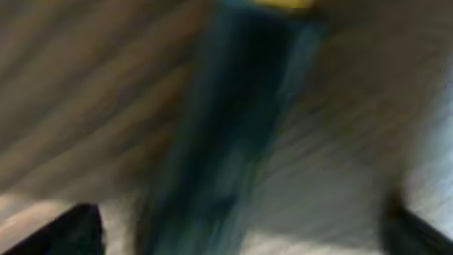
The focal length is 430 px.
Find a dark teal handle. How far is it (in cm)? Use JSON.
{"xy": [262, 39], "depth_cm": 7.1}
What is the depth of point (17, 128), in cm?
10.3
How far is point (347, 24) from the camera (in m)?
0.080
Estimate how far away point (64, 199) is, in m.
0.110
